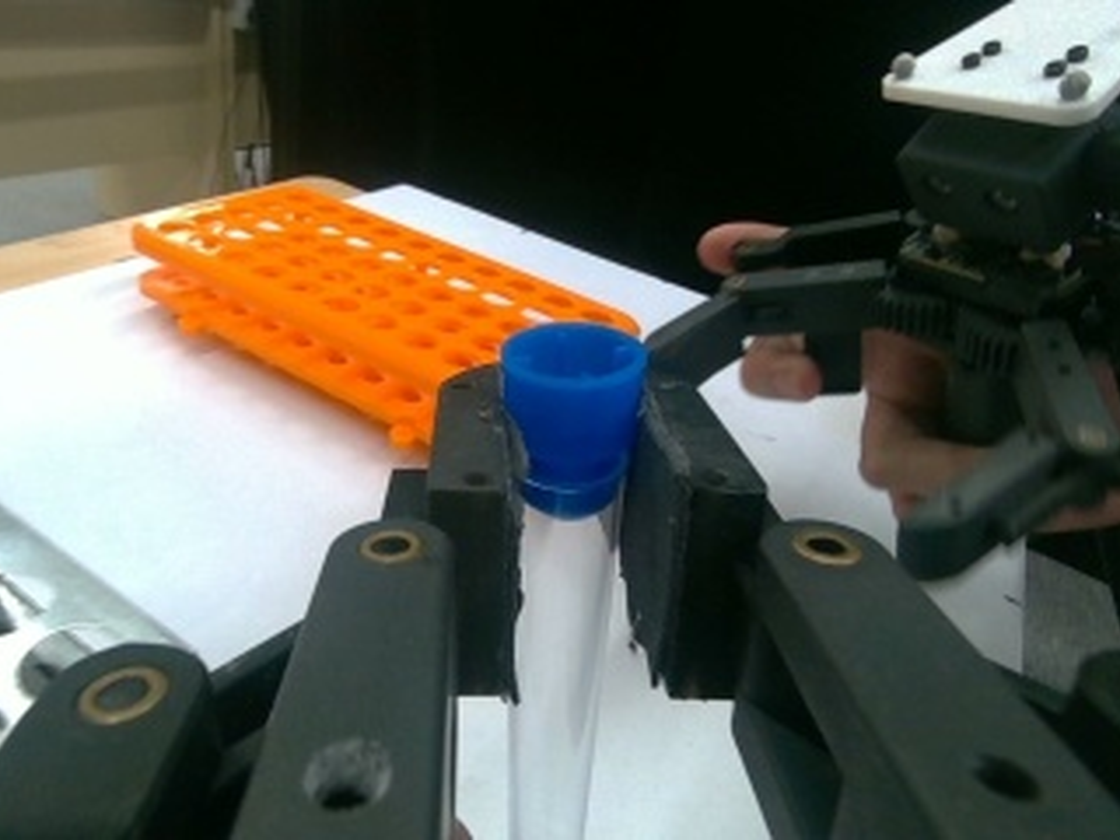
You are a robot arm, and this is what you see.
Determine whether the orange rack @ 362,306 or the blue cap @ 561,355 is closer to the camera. Depth-wise, of the orange rack @ 362,306 and the blue cap @ 561,355, the nearer is the blue cap.
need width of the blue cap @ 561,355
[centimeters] The true width of the blue cap @ 561,355 is 1.5 centimeters.
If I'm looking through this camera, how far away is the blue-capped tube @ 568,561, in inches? The range from the camera to the blue-capped tube @ 568,561 is 4.0 inches.
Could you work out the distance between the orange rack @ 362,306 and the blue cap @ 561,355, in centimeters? The distance of the orange rack @ 362,306 from the blue cap @ 561,355 is about 25.4 centimeters.
